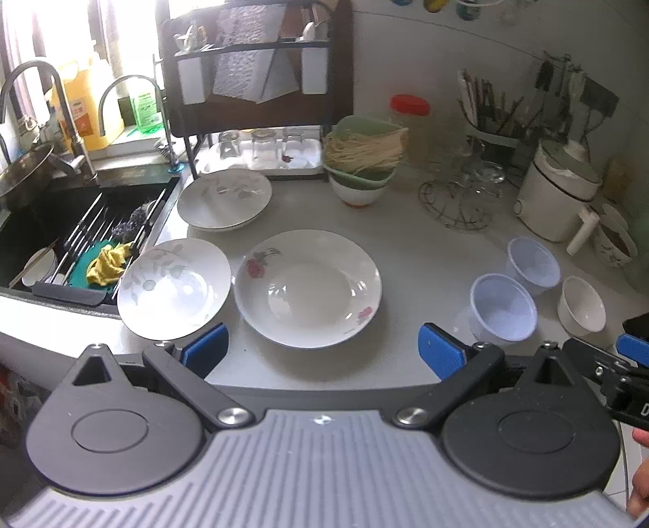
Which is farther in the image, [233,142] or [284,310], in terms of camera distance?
[233,142]

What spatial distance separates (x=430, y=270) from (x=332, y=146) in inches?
10.89

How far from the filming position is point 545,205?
511 millimetres

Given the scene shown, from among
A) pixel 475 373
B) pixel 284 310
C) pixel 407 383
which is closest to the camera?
pixel 475 373

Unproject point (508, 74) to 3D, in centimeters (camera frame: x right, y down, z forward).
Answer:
(46.4, -45.3, 56.1)

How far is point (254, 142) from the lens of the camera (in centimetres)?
61.9

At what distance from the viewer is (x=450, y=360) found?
0.343 feet

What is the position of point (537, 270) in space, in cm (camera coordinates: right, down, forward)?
(40.5, 3.1, 47.7)

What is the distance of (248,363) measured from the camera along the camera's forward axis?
1.187 feet

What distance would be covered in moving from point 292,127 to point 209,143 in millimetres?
232

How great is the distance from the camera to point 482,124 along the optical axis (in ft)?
1.915

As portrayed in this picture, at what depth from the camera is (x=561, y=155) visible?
458 mm

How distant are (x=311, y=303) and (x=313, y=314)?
0.019m

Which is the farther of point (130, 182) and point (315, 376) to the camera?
point (130, 182)

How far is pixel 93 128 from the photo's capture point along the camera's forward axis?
61.5cm

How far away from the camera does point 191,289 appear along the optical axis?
43.2 centimetres

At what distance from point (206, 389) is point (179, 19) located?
59.7 cm

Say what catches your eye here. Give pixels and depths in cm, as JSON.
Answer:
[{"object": "rose plate", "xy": [308, 288], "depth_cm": 44.2}, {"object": "table", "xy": [414, 260], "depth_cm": 49.7}]
